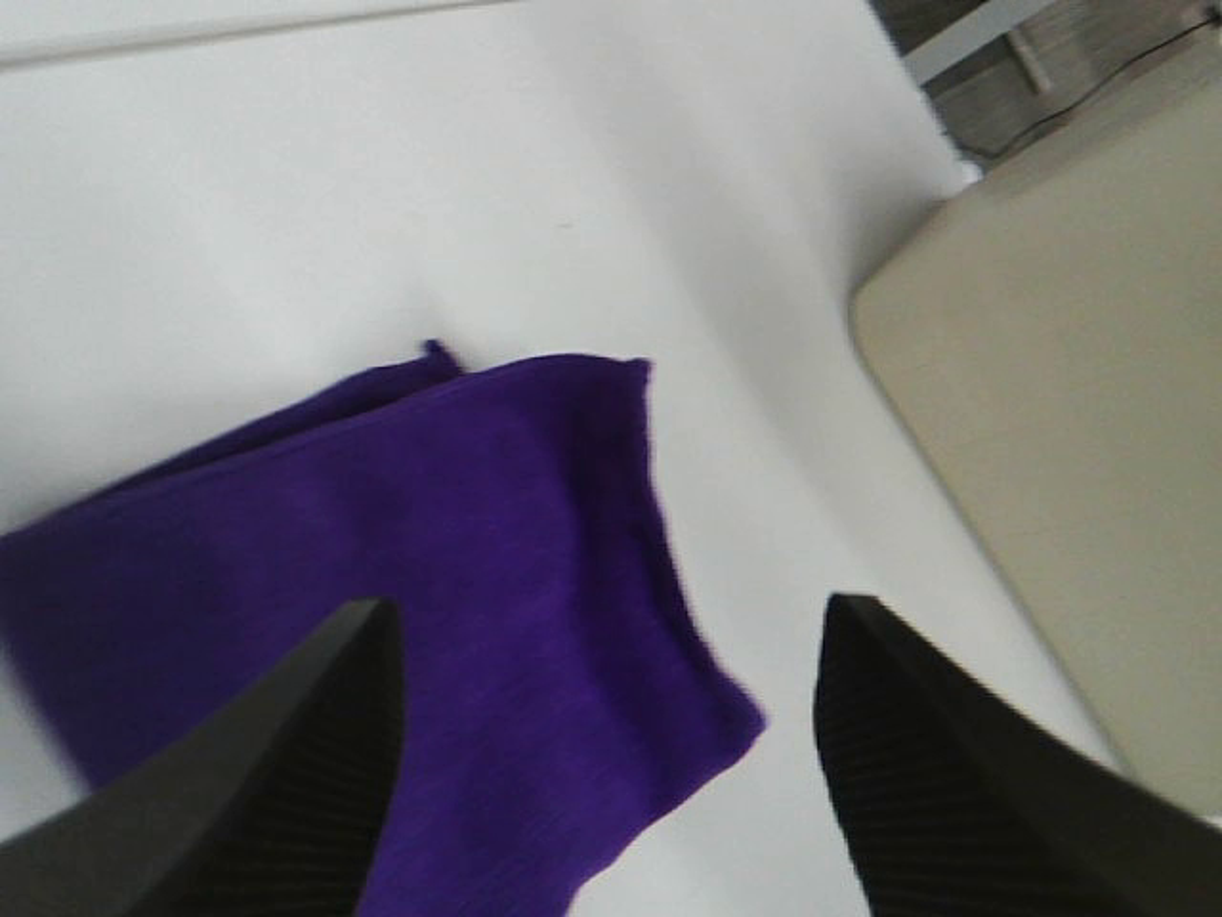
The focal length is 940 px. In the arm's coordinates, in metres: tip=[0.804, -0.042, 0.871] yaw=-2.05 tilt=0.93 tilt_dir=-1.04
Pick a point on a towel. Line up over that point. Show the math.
Towel: pixel (485, 501)
Spot straight below the gripper: (241, 727)
Offset right in the picture ≈ 0.056 m
Offset up in the picture ≈ 0.064 m
Picture right, in the arm's axes = (cos(yaw), sin(yaw)) = (cos(-2.05), sin(-2.05)) = (-0.461, -0.887)
Picture up, in the arm's axes = (-sin(yaw), cos(yaw)) = (0.887, -0.461)
Move = offset right × picture right + offset up × picture up = 0.056 × (-0.461, -0.887) + 0.064 × (0.887, -0.461) = (0.031, -0.079) m
New position = tip + move = (0.804, -0.042) + (0.031, -0.079) = (0.835, -0.121) m
Distance to move = √(0.031² + (-0.079)²) = 0.085 m
Lined up already (within 0.02 m)? 0.085 ≥ 0.02, so no
